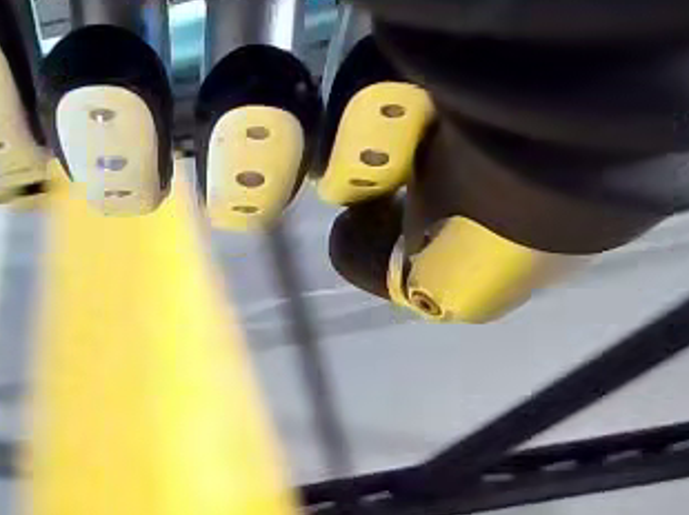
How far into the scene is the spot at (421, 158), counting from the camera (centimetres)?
10 centimetres
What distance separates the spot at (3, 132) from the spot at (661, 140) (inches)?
4 inches
